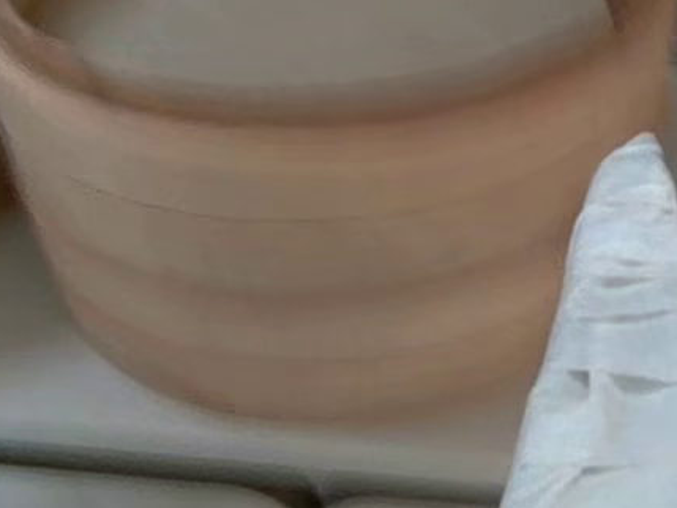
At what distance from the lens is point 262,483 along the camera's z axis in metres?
0.410

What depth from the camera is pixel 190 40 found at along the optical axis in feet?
1.388

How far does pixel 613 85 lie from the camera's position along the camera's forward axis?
1.072ft

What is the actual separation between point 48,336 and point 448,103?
21.5cm

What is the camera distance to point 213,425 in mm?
404

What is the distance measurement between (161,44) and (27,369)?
13.6cm

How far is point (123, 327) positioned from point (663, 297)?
334 mm

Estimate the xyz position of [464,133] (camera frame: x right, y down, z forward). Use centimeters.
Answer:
(3.9, -3.7, 31.2)

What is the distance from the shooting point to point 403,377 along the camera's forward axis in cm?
37.7

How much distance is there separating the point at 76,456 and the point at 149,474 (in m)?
0.027

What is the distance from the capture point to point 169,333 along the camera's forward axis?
0.390 metres

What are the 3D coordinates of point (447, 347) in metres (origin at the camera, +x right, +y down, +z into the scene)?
(0.040, 0.033, 0.369)

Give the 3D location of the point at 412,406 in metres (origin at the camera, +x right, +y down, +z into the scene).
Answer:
(0.029, 0.056, 0.387)

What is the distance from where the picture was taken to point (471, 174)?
321 mm

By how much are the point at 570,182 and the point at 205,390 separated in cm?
15.7

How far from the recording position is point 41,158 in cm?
37.8

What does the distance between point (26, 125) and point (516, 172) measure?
0.541 feet

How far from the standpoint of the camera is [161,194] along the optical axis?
345mm
